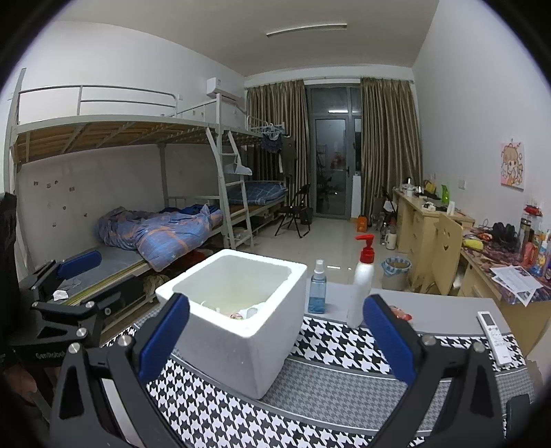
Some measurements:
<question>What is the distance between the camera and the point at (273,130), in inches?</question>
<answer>It's roughly 117.8 inches from the lens.</answer>
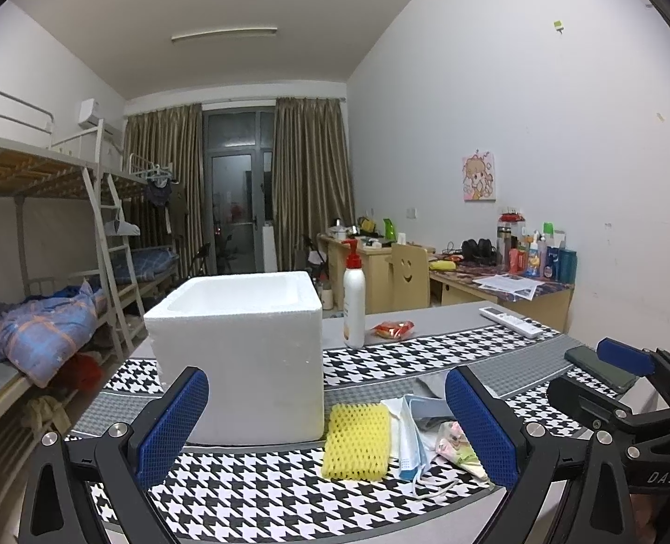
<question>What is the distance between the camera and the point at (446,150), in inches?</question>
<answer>It's roughly 72.9 inches from the lens.</answer>
